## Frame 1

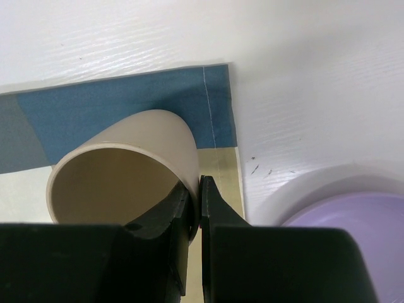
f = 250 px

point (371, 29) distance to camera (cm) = 19.4
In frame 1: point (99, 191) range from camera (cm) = 16.1
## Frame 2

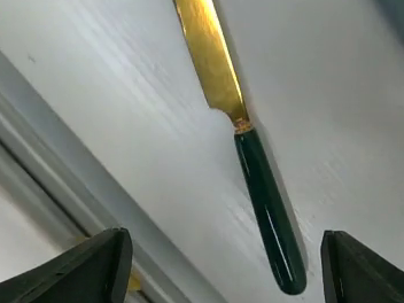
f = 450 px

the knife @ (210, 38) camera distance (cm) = 18.2
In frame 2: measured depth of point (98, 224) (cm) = 23.1
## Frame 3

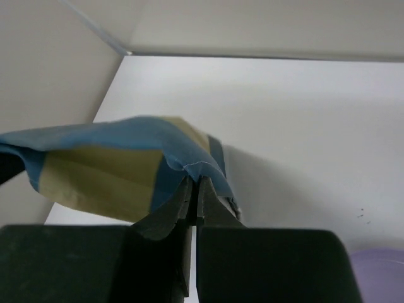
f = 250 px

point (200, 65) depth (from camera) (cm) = 69.2
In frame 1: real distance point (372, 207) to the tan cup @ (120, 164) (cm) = 23.9
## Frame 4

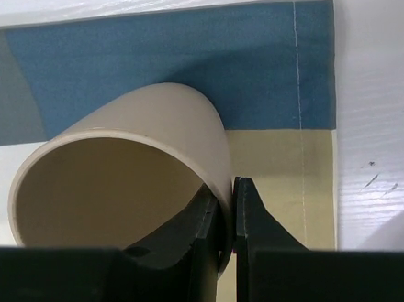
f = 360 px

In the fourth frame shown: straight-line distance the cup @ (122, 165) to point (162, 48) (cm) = 7.0
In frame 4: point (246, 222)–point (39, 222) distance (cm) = 8.8
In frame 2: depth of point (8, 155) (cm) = 22.9
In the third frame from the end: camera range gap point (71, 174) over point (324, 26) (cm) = 5.1
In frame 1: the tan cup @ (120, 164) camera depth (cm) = 18.3
